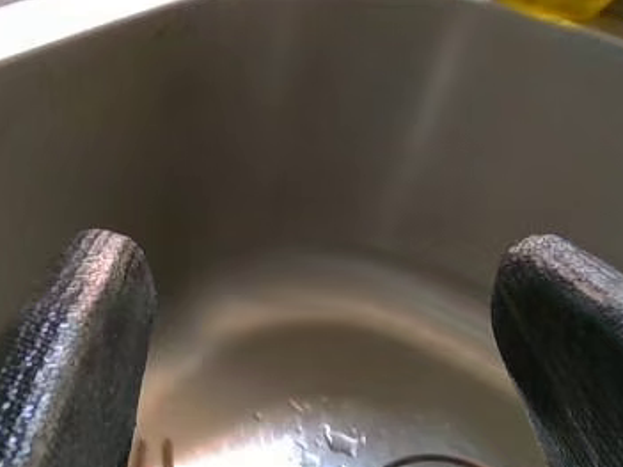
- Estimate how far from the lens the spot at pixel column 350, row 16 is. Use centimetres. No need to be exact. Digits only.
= 35
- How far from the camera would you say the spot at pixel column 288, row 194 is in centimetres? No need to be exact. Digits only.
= 40
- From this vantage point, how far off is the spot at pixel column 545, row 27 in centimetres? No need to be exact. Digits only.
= 35
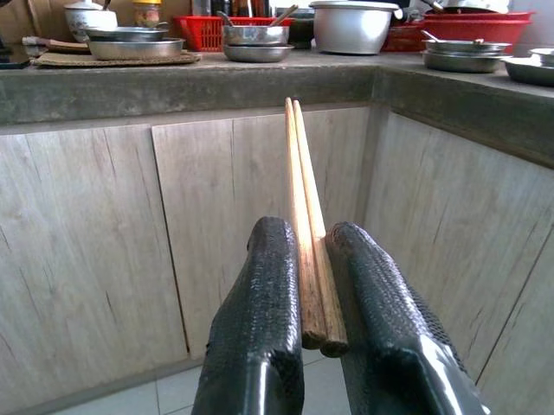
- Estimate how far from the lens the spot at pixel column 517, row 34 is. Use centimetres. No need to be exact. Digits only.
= 91
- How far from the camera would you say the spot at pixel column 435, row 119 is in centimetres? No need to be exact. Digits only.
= 65
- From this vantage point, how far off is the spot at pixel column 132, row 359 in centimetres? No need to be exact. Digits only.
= 89
